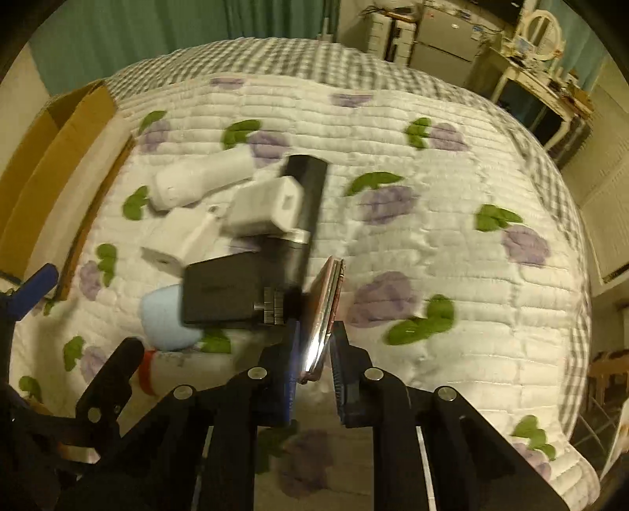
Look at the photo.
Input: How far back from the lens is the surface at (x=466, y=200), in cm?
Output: Roughly 16.0 cm
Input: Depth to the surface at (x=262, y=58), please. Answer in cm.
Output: Roughly 24.5 cm
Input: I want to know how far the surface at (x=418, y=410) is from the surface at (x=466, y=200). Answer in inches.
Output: Roughly 6.4 in
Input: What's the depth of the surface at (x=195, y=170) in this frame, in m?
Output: Roughly 0.181 m
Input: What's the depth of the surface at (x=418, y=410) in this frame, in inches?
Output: Roughly 2.5 in
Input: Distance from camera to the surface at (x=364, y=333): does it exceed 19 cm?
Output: No
